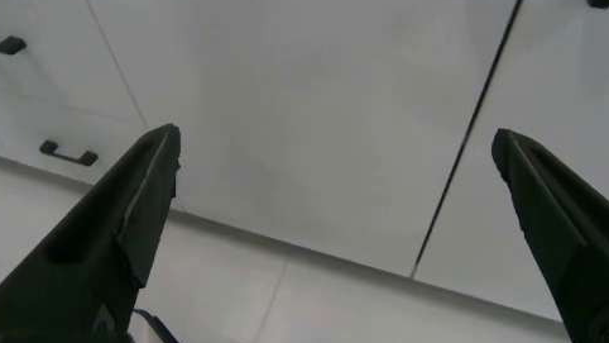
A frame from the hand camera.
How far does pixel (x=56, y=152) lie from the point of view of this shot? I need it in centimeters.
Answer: approx. 71.3 centimeters
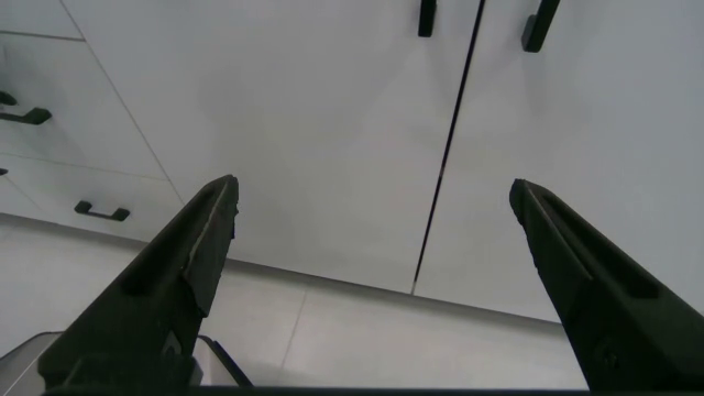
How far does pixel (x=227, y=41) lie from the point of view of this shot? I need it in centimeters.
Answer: approx. 33.9 centimeters
